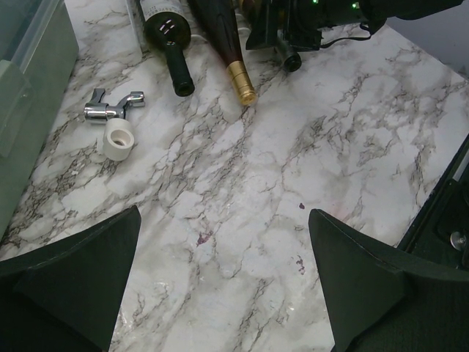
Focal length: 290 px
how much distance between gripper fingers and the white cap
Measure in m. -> about 0.278 metres
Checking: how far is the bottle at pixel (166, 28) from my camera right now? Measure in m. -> about 0.422 metres
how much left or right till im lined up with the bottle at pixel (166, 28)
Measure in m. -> 0.097 metres to the left
